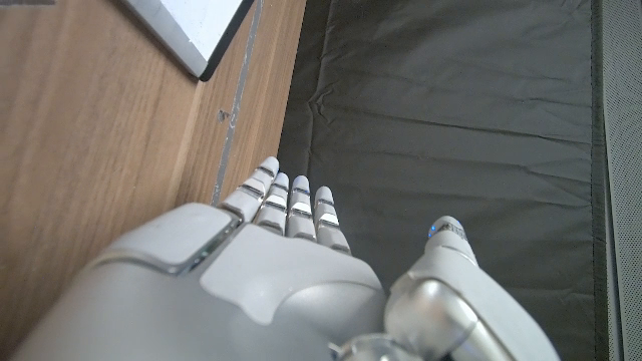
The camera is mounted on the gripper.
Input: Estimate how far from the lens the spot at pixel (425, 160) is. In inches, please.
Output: around 22.3 inches
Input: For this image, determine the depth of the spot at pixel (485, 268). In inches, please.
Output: around 21.5 inches
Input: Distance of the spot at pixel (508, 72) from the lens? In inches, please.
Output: around 24.1 inches
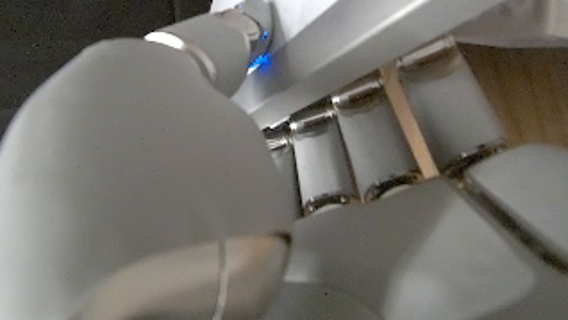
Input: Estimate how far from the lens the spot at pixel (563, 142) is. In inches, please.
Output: around 7.4 inches
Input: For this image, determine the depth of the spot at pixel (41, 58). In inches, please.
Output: around 19.5 inches
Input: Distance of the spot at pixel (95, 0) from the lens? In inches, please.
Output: around 21.0 inches
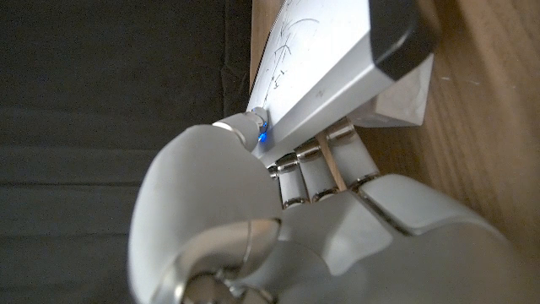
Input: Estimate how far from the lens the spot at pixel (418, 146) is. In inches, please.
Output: around 5.9 inches
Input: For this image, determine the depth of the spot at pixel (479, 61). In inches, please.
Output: around 4.8 inches
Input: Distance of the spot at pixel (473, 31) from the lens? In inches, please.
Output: around 5.0 inches
